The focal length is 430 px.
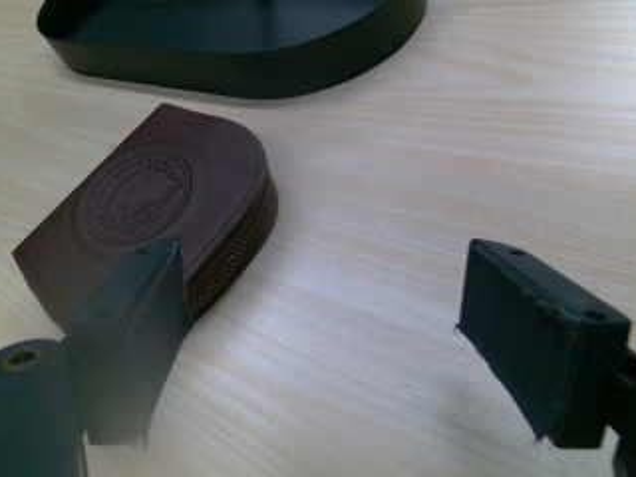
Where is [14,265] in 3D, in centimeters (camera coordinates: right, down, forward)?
(-15.4, 1.4, 20.7)

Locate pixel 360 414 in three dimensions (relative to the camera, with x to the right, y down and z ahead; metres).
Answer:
(0.013, 0.056, 0.139)

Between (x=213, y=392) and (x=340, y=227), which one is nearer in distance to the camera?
(x=213, y=392)

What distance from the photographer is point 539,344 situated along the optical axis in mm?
77

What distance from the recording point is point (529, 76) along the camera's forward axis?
0.20m

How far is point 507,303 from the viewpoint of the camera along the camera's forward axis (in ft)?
0.28

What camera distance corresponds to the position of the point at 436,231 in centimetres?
17.0

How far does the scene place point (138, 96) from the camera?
268 millimetres

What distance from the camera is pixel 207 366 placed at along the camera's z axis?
15.8cm

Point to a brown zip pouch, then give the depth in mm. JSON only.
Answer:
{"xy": [154, 223], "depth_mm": 165}

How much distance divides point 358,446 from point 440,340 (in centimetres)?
4.3

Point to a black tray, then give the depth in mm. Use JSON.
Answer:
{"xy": [243, 64], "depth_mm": 220}

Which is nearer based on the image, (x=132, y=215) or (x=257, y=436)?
(x=257, y=436)

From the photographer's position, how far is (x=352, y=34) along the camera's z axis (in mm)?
211

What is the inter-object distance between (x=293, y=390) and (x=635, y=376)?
0.328 ft

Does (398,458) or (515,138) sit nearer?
(398,458)

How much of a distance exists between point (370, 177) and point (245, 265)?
0.07 metres

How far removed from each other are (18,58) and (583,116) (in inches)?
16.17

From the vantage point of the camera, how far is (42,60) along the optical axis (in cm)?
33.4
